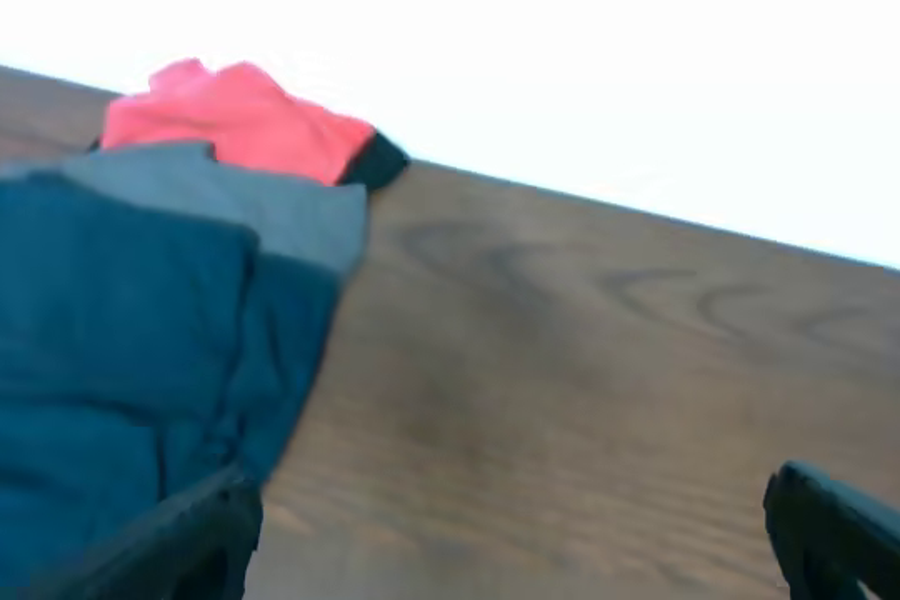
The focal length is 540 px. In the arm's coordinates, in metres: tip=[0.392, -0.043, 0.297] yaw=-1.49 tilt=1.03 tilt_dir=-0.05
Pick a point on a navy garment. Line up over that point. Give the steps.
Navy garment: at (152, 325)
Spot straight below the gripper: (406, 594)
Error right in the image ≈ -0.191 m
Error up in the image ≈ 0.154 m
Image right, in the arm's axes = (cos(yaw), sin(yaw)) = (cos(-1.49), sin(-1.49)) = (0.081, -0.997)
Image up, in the arm's axes = (-sin(yaw), cos(yaw)) = (0.997, 0.081)
Move = error right × image right + error up × image up = -0.191 × (0.081, -0.997) + 0.154 × (0.997, 0.081) = (0.138, 0.203) m
Target = tip + move = (0.392, -0.043) + (0.138, 0.203) = (0.530, 0.160) m
Distance to move = √(0.138² + 0.203²) = 0.245 m
Lined up to begin with (within 0.02 m)? 0.245 ≥ 0.02, so no
